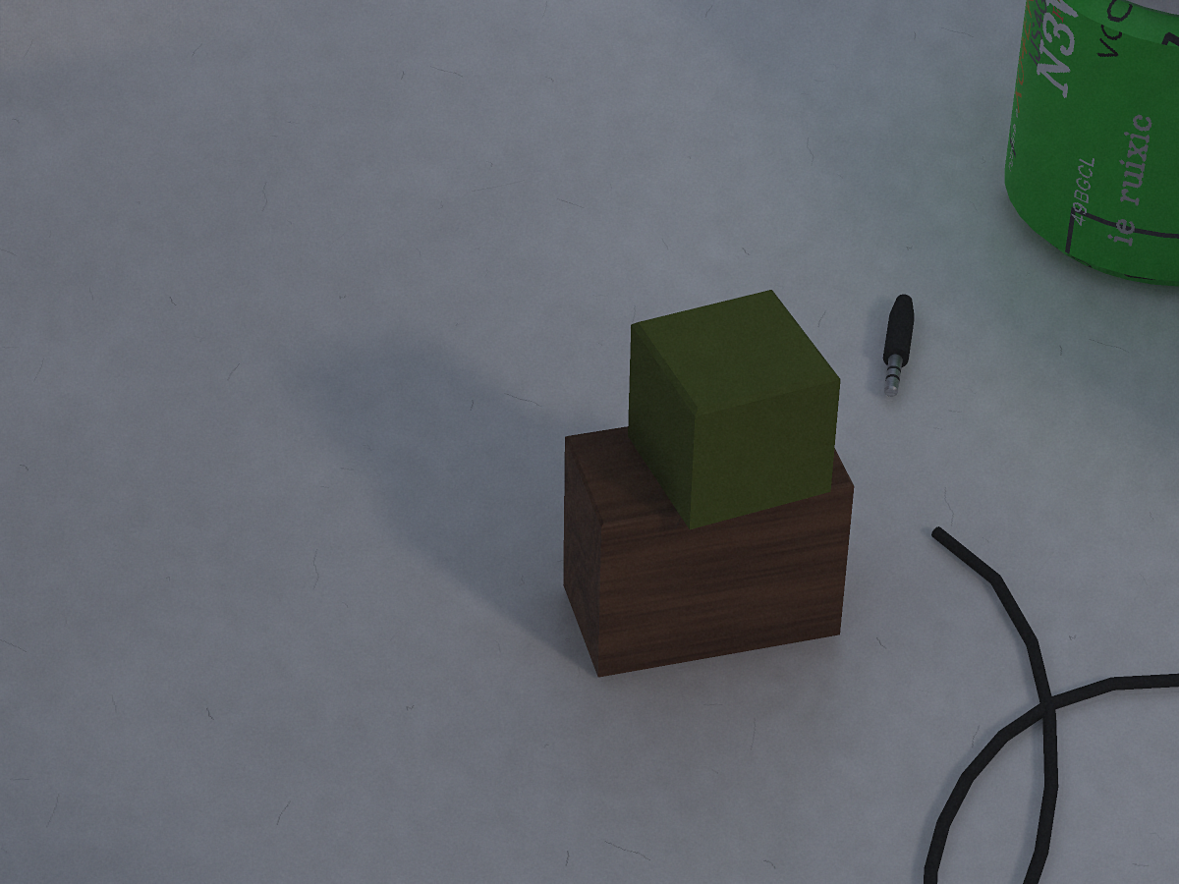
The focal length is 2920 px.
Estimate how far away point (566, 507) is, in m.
0.660
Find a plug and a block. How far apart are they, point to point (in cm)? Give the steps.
Plug: at (898, 342), depth ≈ 74.0 cm
Block: at (732, 408), depth ≈ 60.6 cm
Difference in the image plane ≈ 5.2 cm
Depth difference = 74.0 − 60.6 = 13.4 cm
Straight-line distance = √(difference in the image plane² + depth difference²) = √(5.2² + 13.4²) = 14.4 cm
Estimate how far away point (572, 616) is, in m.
0.671
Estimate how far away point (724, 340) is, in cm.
62.1
